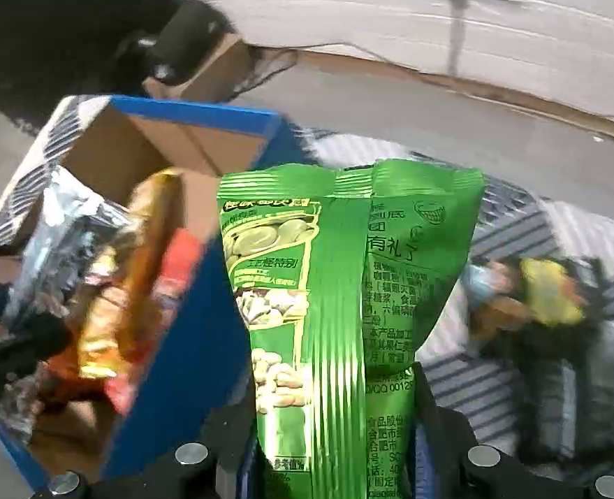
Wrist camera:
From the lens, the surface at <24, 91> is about 768 mm away.
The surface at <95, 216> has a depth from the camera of 167 mm.
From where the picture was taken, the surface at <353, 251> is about 96 mm away.
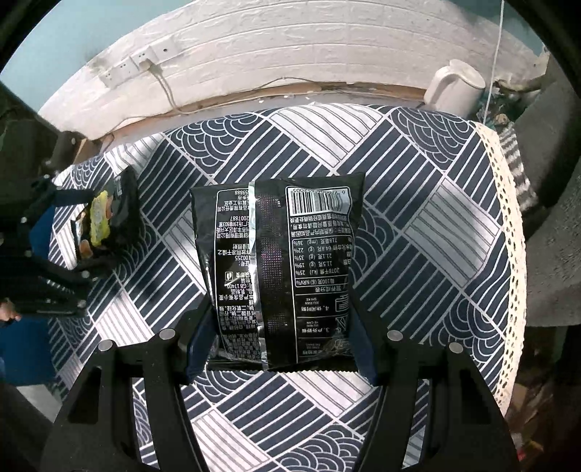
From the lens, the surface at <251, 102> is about 667 mm away.
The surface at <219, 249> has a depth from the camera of 98 mm.
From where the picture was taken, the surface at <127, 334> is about 174 mm away.
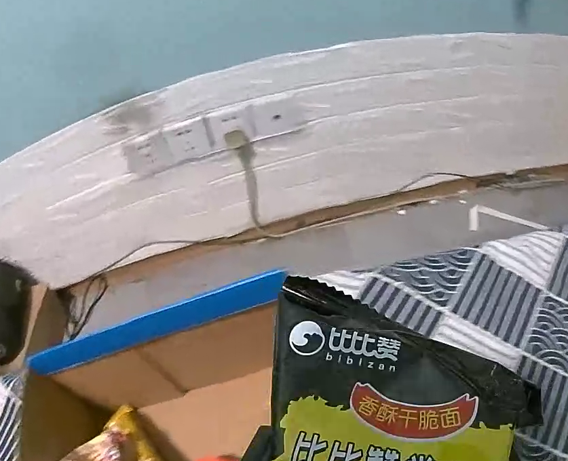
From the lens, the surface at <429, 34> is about 684 mm away.
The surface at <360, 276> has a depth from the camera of 364 mm.
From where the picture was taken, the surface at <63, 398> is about 294 mm away.
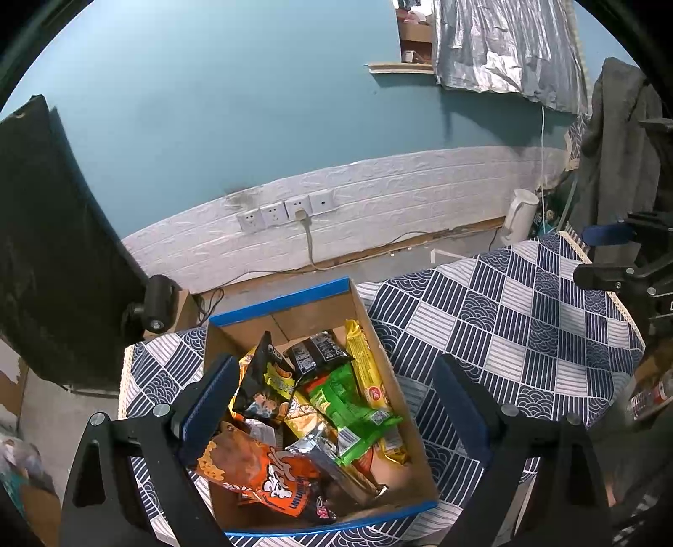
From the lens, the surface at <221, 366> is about 95 mm away.
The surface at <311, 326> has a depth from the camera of 417 mm.
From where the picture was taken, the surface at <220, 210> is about 793 mm away.
